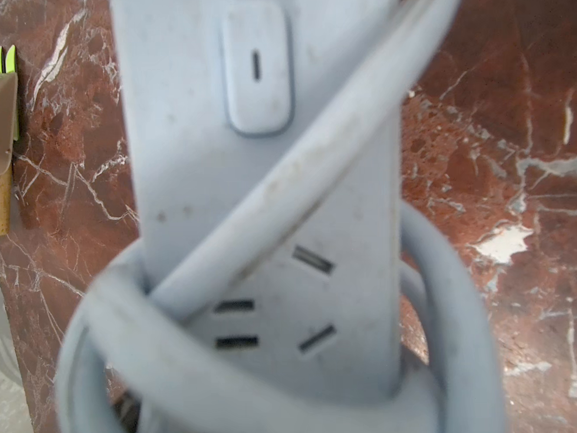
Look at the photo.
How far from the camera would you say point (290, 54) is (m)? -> 0.048
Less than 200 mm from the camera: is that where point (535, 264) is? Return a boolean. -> true
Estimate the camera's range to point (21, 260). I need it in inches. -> 13.3
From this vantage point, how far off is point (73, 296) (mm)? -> 302
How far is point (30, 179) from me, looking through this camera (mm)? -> 303
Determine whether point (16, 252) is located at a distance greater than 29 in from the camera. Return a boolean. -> false
